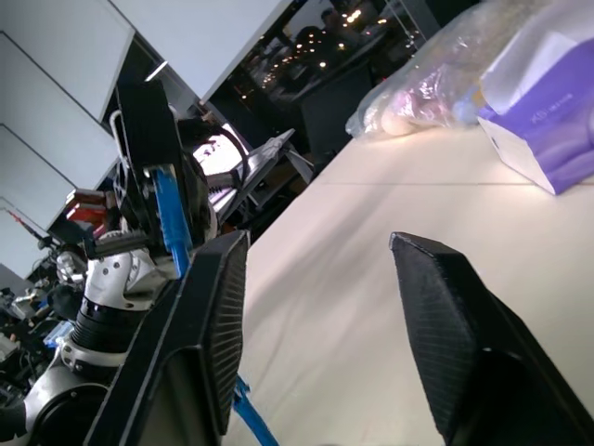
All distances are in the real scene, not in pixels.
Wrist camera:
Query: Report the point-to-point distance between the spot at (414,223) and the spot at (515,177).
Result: 0.103 meters
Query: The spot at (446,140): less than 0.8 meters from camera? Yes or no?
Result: yes
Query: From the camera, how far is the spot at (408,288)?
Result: 0.090 meters
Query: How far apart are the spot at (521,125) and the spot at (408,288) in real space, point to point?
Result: 0.242 meters
